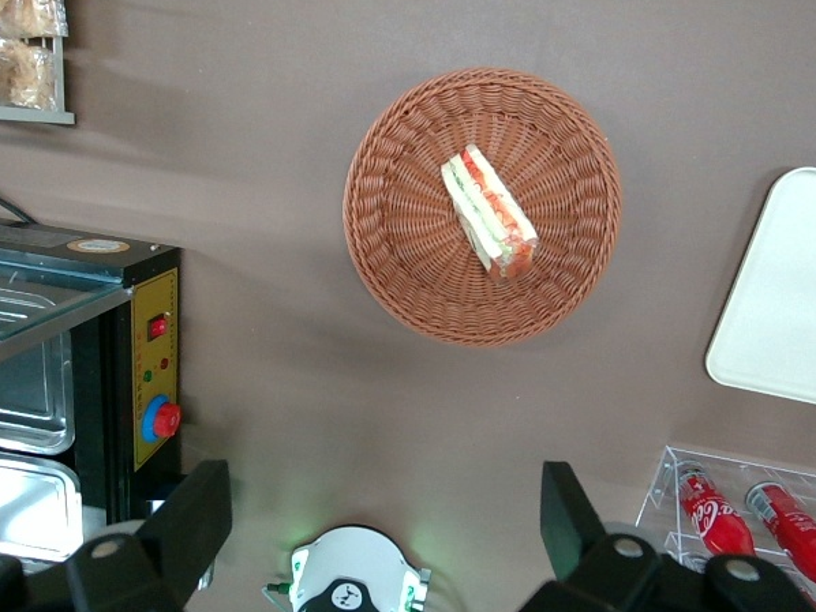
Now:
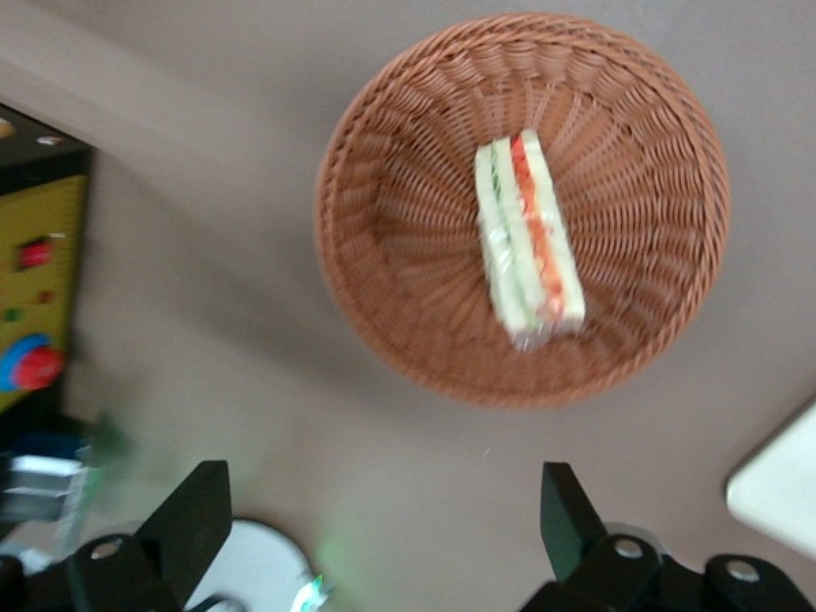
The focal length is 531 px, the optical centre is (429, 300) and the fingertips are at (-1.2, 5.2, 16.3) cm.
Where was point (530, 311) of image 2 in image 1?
[501, 243]
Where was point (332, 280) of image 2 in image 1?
[368, 281]
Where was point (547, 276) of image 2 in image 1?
[506, 220]
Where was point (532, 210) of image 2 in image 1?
[486, 187]
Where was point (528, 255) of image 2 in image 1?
[491, 213]
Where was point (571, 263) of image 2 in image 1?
[520, 211]
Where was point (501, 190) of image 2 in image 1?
[463, 183]
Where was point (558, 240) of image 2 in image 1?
[507, 199]
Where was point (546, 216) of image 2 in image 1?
[495, 188]
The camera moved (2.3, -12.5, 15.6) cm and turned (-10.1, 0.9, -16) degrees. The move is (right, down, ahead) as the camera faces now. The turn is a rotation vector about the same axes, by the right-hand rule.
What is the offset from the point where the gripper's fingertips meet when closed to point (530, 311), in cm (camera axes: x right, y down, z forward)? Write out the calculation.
Same point in image 1: (501, 243)
Lens distortion: small
Corrected for the turn = (501, 243) rotated by (10.1, -0.9, 16) degrees = (521, 169)
Parallax in y = 169 - 311 = -142 px
Pixels from centre = 169 - 300 = -131 px
Depth = (focal length × move down - pixels from centre × move ahead) / parallax = (531 × (-12.5) - (-131) × 15.6) / (-142) = (-6637.5 - (-2043.6)) / (-142) = -4593.9 / (-142) = 32.4 cm
Right of the camera = (x - centre x) × depth / focal length = (530 - 429) × 32.4 / 531 = 6.2 cm
Down from the camera = (y - centre y) × depth / focal length = (311 - 300) × 32.4 / 531 = 0.7 cm
From the fingertips = (right, down, depth) - fingertips = (6.2, 0.7, 32.4) - (-1.2, 5.2, 16.3) = (7.4, -4.5, 16.1) cm
Between the fingers? no
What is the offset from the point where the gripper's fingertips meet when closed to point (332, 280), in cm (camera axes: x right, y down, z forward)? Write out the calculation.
Same point in image 1: (368, 281)
Lens distortion: small
Corrected for the turn = (368, 281) rotated by (10.1, -0.9, 16) degrees = (379, 169)
Parallax in y = 169 - 280 = -111 px
Pixels from centre = 169 - 300 = -131 px
Depth = (focal length × move down - pixels from centre × move ahead) / parallax = (531 × (-12.5) - (-131) × 15.6) / (-111) = (-6637.5 - (-2043.6)) / (-111) = -4593.9 / (-111) = 41.4 cm
Right of the camera = (x - centre x) × depth / focal length = (332 - 429) × 41.4 / 531 = -7.6 cm
Down from the camera = (y - centre y) × depth / focal length = (280 - 300) × 41.4 / 531 = -1.6 cm
From the fingertips = (right, down, depth) - fingertips = (-7.6, -1.6, 41.4) - (-1.2, 5.2, 16.3) = (-6.4, -6.8, 25.1) cm
Between the fingers? no
